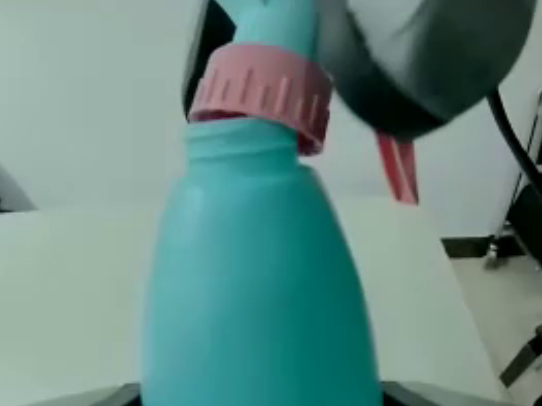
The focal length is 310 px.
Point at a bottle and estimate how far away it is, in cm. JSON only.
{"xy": [260, 398], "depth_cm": 7.3}
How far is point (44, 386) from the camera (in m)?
0.230
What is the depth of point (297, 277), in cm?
7.4
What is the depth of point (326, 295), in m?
0.077
